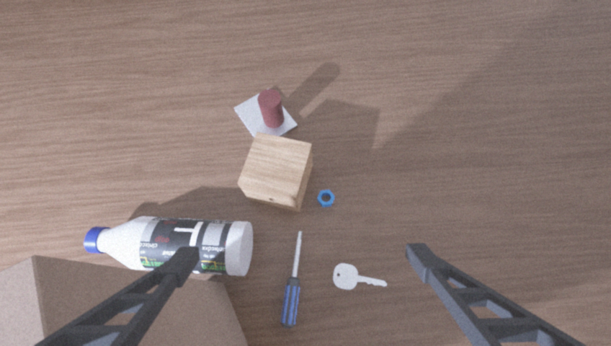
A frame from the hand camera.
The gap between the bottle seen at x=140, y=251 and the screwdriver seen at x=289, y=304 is 0.05m.
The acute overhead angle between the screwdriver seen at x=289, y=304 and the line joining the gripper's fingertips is 82°.
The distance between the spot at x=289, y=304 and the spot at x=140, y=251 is 0.17m.
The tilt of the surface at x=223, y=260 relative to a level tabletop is 35°.
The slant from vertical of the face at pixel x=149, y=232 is 76°.
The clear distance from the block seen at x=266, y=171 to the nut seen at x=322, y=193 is 0.02m.
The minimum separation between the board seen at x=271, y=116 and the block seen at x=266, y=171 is 0.01m.
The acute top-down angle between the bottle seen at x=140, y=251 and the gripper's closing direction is 4°.
